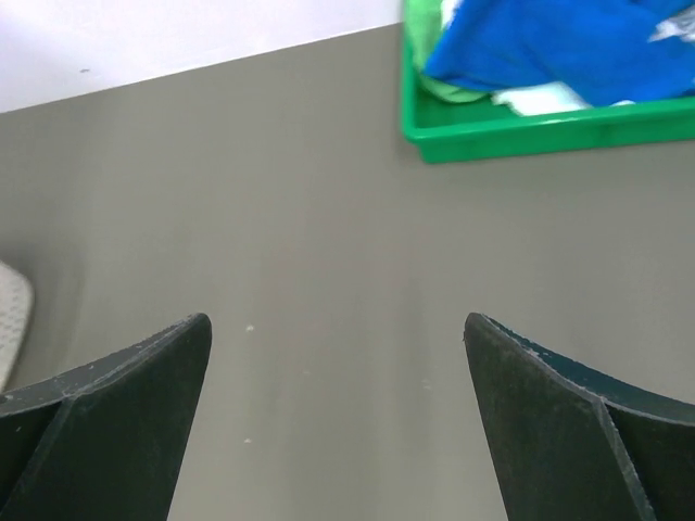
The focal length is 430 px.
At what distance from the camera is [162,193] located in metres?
0.531

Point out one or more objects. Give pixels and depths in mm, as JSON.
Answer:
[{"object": "blue cloth", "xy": [566, 49], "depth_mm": 391}, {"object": "tray", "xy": [522, 125], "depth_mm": 374}]

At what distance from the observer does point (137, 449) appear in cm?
9.5

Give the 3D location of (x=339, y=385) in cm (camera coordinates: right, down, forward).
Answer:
(-0.7, 10.9, 38.1)

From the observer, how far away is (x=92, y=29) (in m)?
0.565

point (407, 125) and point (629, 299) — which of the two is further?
point (407, 125)

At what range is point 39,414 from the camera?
0.065 meters

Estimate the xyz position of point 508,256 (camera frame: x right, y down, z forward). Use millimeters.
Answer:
(149, -7, 391)

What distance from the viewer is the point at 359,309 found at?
0.406 meters

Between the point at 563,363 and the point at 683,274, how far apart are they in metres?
0.338

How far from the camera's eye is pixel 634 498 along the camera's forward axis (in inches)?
2.54

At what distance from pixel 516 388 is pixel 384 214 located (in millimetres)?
346

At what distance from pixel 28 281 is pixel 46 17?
0.345 meters

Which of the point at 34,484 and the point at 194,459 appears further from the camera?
the point at 194,459

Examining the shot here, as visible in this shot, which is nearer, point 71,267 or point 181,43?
point 71,267

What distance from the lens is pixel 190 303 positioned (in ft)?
1.491

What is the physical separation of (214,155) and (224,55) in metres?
0.173

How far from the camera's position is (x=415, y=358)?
1.229ft
